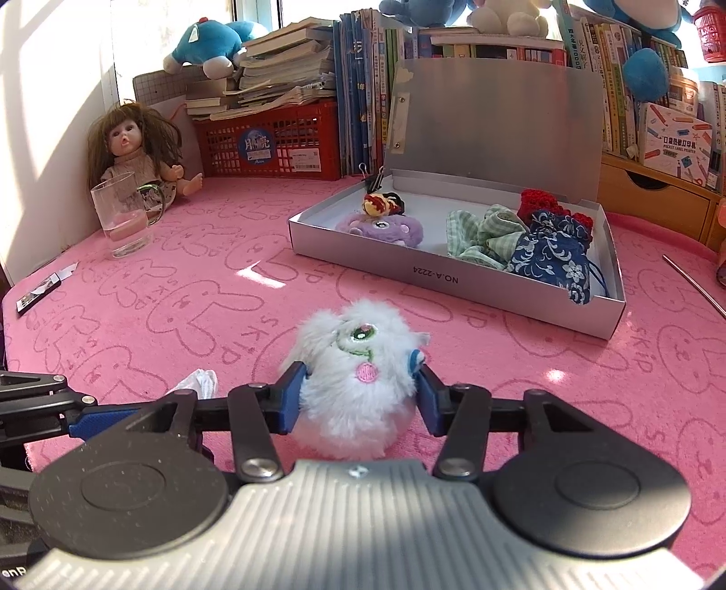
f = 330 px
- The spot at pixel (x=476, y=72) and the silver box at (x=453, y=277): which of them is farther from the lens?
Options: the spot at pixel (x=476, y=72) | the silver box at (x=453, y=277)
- the spot at pixel (x=476, y=72)
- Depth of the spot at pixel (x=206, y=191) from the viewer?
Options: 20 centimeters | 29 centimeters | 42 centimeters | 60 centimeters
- 60 centimeters
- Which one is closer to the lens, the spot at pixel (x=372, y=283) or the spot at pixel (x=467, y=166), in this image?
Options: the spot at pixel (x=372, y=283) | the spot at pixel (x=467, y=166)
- the spot at pixel (x=372, y=283)
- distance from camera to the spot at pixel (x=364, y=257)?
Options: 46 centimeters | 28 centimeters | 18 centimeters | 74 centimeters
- 28 centimeters
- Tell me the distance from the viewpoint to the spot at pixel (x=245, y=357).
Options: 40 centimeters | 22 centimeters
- 22 centimeters
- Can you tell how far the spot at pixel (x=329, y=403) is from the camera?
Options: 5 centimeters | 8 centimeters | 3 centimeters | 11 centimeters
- 11 centimeters
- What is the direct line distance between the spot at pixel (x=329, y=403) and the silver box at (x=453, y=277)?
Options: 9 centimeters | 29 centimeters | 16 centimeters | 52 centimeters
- 16 centimeters
